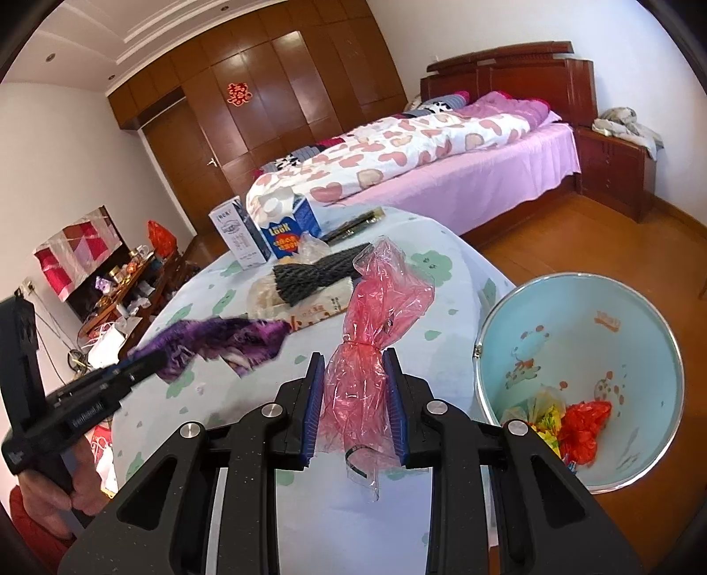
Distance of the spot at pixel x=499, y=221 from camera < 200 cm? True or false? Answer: true
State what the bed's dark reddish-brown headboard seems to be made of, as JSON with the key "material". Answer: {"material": "wood"}
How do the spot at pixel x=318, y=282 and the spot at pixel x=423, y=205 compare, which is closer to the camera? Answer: the spot at pixel x=318, y=282
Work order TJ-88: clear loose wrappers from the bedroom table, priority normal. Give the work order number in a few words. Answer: TJ-88
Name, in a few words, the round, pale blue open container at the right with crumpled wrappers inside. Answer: A trash bin
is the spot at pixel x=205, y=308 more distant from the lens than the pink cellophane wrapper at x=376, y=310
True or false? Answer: true
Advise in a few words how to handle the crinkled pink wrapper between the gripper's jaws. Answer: Pinch gently to avoid tearing it
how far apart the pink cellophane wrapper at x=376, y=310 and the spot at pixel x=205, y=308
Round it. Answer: approx. 40 cm
